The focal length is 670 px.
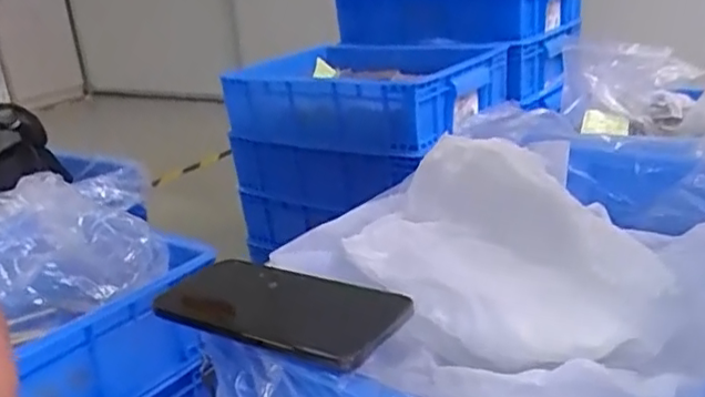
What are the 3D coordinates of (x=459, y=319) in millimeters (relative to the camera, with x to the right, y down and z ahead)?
(70, 79, 440)

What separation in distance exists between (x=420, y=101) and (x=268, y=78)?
0.296m

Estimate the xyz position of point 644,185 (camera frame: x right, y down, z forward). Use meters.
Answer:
(0.263, -0.011, 0.606)

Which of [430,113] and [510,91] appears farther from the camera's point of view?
[510,91]

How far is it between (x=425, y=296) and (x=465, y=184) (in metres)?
0.126

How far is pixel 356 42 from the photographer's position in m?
1.397

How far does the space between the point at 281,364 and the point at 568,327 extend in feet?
0.615

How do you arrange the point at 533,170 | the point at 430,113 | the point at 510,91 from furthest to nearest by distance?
the point at 510,91
the point at 430,113
the point at 533,170

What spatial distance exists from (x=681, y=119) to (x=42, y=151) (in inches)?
46.04

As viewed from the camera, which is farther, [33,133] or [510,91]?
[33,133]

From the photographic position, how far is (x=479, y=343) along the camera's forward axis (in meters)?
0.447

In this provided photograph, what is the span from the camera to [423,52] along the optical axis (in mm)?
1248

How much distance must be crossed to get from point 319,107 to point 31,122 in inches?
26.47

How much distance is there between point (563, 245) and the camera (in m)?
0.471

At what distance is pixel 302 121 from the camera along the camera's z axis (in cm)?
114.4

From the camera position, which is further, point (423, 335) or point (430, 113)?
point (430, 113)

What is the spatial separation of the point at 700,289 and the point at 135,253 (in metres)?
0.564

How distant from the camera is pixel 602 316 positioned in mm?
430

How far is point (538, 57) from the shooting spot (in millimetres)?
1150

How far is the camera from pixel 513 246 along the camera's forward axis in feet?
1.614

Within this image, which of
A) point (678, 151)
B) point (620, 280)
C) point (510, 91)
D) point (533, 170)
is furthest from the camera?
point (510, 91)

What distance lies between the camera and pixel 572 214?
0.482 metres

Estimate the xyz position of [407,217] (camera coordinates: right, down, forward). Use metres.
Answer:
(0.043, 0.015, 0.533)
